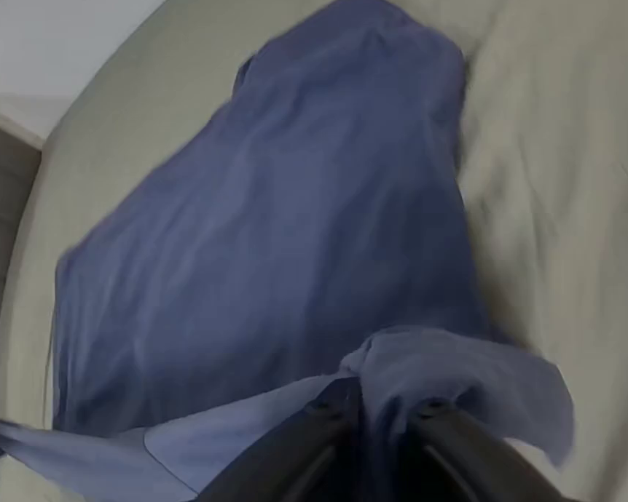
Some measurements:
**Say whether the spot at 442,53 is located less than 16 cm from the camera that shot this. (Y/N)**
N

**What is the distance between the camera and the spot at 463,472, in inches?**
~2.6 in

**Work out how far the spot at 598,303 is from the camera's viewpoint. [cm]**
~17.8 cm

